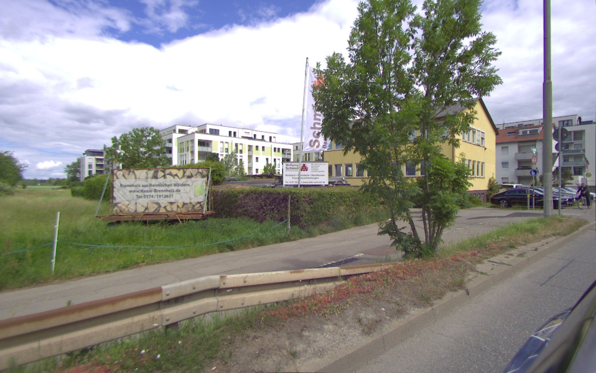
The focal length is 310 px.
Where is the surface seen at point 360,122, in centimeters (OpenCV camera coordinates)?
(128, -112, 596)

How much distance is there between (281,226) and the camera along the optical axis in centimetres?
1267

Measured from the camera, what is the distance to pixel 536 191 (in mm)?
21014

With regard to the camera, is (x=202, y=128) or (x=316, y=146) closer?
(x=316, y=146)

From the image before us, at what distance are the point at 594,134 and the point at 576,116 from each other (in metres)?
6.25

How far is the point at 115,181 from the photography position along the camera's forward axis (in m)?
14.9

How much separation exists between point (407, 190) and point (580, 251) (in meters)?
5.58

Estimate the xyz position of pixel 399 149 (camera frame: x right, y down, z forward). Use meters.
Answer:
(1.67, -0.51, 4.86)

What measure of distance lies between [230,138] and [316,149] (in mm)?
60126

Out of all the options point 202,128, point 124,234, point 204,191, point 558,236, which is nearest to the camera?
point 558,236

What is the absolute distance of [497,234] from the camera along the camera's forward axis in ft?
25.8

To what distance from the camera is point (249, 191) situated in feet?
49.2

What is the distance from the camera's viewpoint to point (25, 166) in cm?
7794

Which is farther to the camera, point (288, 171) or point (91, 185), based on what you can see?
point (91, 185)

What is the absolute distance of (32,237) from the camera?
1020 centimetres

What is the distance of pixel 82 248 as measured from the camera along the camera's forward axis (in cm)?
944

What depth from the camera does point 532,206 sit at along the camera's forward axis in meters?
21.6

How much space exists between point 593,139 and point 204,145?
9040cm

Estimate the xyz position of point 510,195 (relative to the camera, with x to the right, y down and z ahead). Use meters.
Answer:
(16.38, 0.95, 23.35)

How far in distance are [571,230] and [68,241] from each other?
15.6 metres

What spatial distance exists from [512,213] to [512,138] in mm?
44251

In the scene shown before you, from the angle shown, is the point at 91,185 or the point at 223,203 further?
the point at 91,185

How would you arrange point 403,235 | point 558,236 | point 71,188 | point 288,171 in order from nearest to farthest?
1. point 558,236
2. point 403,235
3. point 288,171
4. point 71,188
